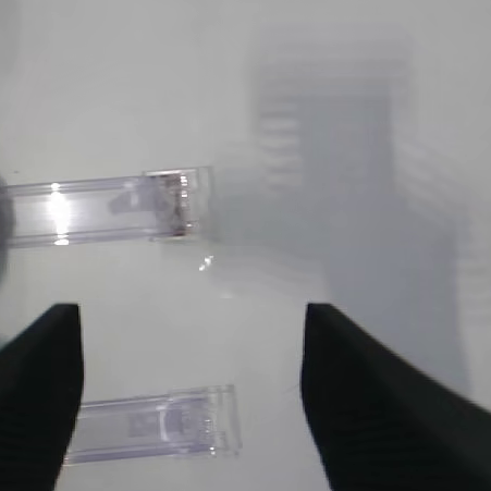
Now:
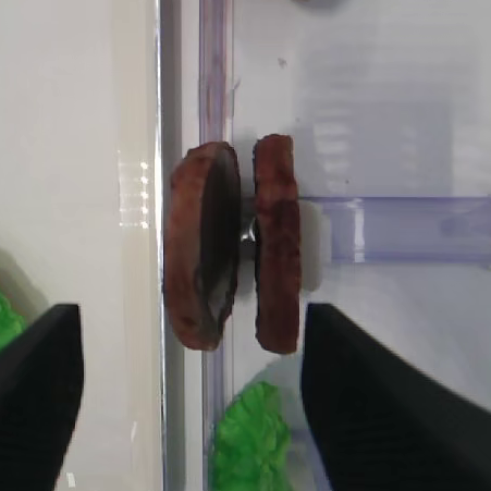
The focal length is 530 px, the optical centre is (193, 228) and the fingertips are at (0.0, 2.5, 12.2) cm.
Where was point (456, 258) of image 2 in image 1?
[123, 234]
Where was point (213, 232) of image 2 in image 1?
out of view
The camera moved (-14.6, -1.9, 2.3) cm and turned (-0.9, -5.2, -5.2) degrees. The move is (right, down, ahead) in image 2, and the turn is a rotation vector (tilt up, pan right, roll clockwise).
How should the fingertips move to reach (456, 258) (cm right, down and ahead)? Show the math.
Match in image 1: (123, 234)
Lens distortion: small
Without the rotation = (123, 234) rotated by (0.9, 5.2, 5.2) degrees = (172, 222)
Disparity in x = 172 - 456 = -284 px
Pixels from centre = 172 - 193 = -21 px
Depth = (focal length * move right - pixels from centre * move ahead) / disparity = (530 * (-14.6) - (-21) * 2.3) / (-284) = (-7738 - (-48.3)) / (-284) = -7689.7 / (-284) = 27.1 cm
Right of the camera: about 13.3 cm
Down from the camera: about 1.5 cm
From the fingertips = (right, down, depth) - fingertips = (13.3, 1.5, 27.1) - (0.0, 2.5, 12.2) = (13.3, -1.0, 14.9) cm
Between the fingers? no
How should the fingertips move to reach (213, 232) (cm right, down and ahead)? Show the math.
Match in image 1: out of view, so can't triangulate
Depth: about 20.8 cm
Right of the camera = (x - centre x) * depth / focal length = (213 - 193) * 20.8 / 530 = 0.8 cm
Down from the camera = (y - centre y) * depth / focal length = (232 - 228) * 20.8 / 530 = 0.2 cm
From the fingertips = (right, down, depth) - fingertips = (0.8, 0.2, 20.8) - (0.0, 2.5, 12.2) = (0.8, -2.3, 8.6) cm
Between the fingers? no
